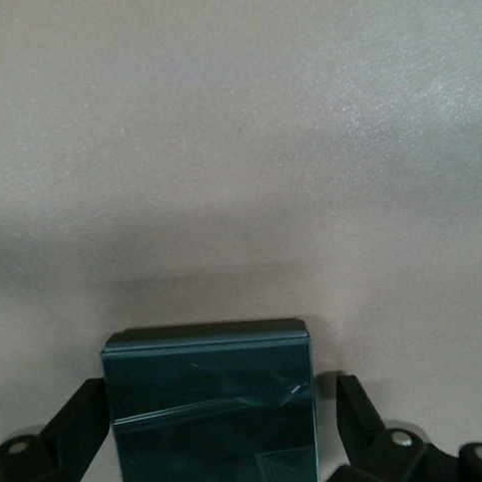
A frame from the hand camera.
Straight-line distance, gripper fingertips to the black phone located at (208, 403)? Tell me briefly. The separation between the fingertips and the black phone located at (208, 403) measures 38 mm.
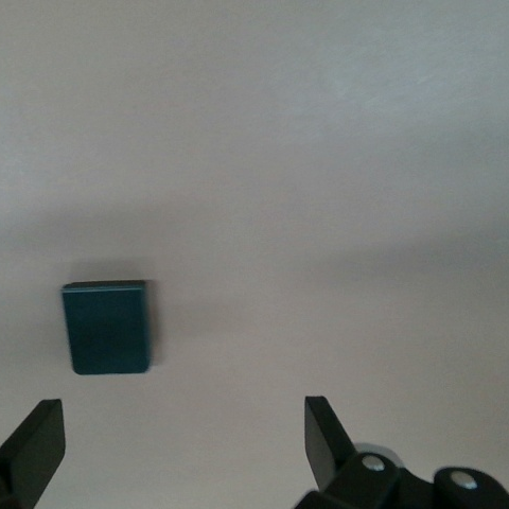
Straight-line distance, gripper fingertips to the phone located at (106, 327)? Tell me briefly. The separation between the fingertips and the phone located at (106, 327) measures 204 mm.
